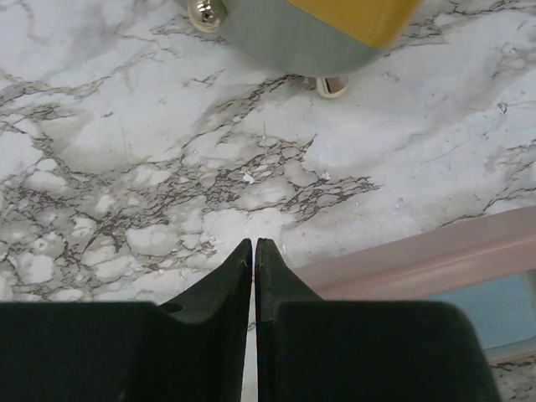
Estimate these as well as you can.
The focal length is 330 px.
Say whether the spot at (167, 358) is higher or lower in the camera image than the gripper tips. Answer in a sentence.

In the camera image, the spot at (167, 358) appears lower than the gripper tips.

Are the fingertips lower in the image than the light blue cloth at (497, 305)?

No.

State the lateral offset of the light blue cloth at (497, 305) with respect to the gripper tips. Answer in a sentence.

The side-to-side move that centers the gripper on the light blue cloth is 152 millimetres right.

